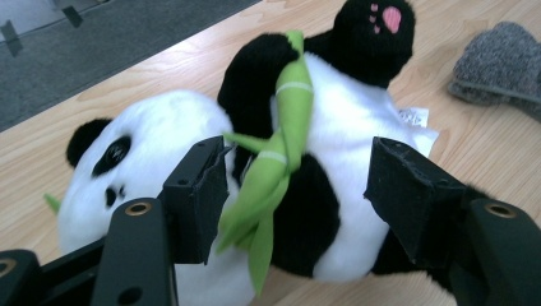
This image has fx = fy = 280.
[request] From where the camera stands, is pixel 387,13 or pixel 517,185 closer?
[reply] pixel 387,13
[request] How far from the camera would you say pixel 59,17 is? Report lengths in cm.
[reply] 121.2
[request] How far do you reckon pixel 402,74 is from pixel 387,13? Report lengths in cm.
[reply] 15.5
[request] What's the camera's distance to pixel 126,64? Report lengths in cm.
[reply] 111.4
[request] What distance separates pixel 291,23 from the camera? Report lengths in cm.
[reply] 31.5
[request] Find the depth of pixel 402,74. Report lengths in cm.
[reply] 28.8
